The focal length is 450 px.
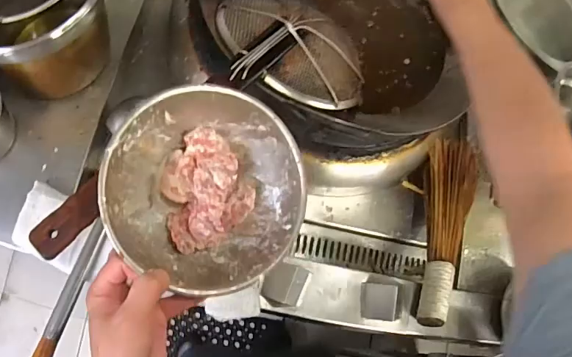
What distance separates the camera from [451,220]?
666 millimetres

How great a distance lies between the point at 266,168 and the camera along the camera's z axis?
0.422m

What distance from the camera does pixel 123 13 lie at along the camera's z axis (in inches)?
27.36

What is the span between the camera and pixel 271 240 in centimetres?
40.5

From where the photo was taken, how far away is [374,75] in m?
0.629

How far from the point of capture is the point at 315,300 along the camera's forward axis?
2.035 ft

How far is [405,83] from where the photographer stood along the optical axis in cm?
63.3

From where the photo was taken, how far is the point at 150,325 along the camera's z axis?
319 mm

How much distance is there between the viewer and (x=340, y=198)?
746mm

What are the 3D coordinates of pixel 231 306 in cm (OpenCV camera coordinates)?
(-6.6, 16.5, 56.4)
